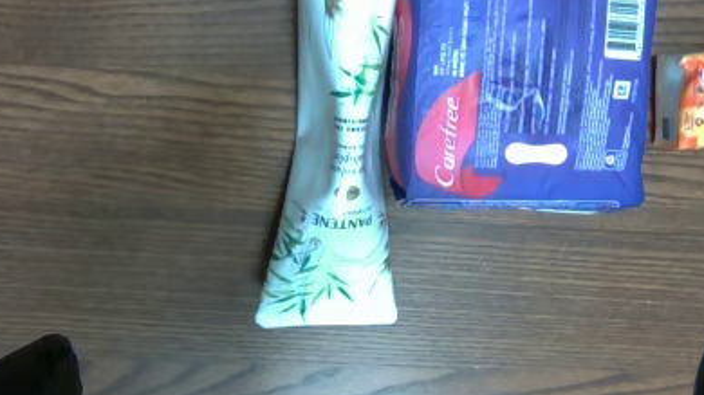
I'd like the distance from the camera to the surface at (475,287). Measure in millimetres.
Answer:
Roughly 342 mm
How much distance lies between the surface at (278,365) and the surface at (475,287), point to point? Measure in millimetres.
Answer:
Roughly 122 mm
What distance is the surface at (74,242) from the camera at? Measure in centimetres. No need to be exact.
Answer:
Roughly 33 cm
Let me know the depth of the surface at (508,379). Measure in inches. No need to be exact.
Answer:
Roughly 14 in
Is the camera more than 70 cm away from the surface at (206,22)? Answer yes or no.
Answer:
No
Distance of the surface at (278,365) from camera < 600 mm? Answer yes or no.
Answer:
Yes
